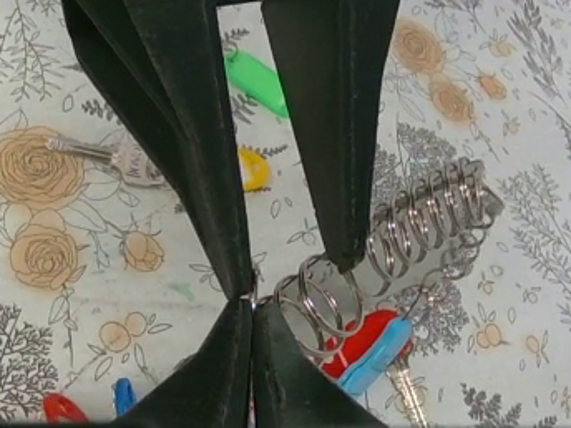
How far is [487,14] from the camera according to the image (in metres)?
0.441

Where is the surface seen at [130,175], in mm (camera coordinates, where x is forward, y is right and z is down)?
(282, -68, -17)

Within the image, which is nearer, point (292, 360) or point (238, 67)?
point (292, 360)

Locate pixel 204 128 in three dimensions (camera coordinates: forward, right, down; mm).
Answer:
(124, -15, -16)

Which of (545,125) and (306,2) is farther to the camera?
(545,125)

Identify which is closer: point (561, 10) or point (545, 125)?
point (545, 125)

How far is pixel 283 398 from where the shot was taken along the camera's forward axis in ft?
0.289

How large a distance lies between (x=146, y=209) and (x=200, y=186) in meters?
0.153

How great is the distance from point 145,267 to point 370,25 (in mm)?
168

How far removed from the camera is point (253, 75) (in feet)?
1.088

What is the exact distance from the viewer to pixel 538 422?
310 millimetres

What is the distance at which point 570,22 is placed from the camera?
0.476 meters

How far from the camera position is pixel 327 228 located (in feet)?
0.501

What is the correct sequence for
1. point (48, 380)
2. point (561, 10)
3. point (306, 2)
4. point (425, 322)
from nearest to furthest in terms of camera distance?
point (306, 2) → point (48, 380) → point (425, 322) → point (561, 10)

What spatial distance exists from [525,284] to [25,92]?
264 mm

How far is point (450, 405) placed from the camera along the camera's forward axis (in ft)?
0.967

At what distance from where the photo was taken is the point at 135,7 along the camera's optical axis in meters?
0.112

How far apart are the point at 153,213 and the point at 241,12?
0.135m

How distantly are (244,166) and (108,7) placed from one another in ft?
0.540

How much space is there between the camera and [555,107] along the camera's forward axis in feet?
1.391

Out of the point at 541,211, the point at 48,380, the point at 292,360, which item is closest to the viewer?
the point at 292,360

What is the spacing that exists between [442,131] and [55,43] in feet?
0.691

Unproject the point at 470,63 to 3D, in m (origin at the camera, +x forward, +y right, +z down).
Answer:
(0.410, 0.114, -0.093)
